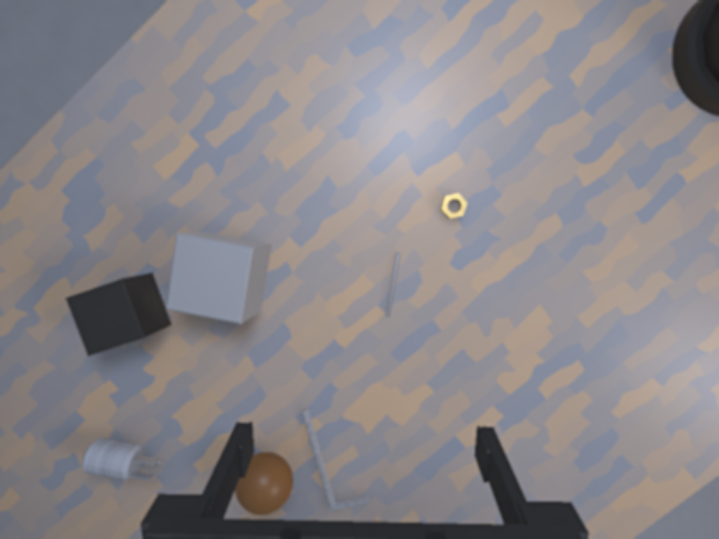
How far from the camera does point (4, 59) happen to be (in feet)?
3.921

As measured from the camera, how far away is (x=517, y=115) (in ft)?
1.063

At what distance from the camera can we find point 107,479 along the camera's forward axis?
0.367 meters

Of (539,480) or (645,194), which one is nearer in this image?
(645,194)

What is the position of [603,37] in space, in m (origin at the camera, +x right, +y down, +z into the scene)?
(0.169, -0.161, 0.316)

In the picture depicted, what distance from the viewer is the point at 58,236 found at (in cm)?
35.0

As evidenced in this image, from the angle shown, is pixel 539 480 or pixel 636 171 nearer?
pixel 636 171

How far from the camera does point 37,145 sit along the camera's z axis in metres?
0.344

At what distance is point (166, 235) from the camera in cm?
34.6

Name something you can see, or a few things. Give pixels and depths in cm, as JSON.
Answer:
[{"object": "block", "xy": [218, 277], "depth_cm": 29.4}, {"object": "cube", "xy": [118, 312], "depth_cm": 30.8}, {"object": "hex key", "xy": [323, 469], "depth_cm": 35.2}, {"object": "charger", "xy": [117, 459], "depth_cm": 33.7}, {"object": "ball", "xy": [266, 484], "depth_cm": 31.8}, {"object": "nut", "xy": [461, 205], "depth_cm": 32.5}]

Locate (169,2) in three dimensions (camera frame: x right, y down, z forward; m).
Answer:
(-0.138, -0.194, 0.329)

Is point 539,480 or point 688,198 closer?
point 688,198

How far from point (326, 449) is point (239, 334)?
0.112 m

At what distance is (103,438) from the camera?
35.4 centimetres

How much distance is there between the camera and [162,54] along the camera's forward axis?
1.093ft

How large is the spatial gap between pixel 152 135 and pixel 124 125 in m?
0.022

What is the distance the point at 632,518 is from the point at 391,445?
0.192 meters

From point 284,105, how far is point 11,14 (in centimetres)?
131.9
